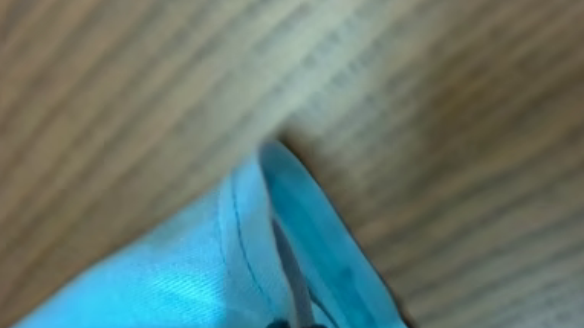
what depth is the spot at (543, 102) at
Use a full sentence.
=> The camera sees the spot at (543, 102) at a depth of 129 mm.
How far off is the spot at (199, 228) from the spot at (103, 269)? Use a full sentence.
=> The actual distance between the spot at (103, 269) and the spot at (199, 228) is close to 39 mm.
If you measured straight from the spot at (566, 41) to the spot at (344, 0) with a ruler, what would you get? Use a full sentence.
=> The straight-line distance between the spot at (566, 41) and the spot at (344, 0) is 58 mm.
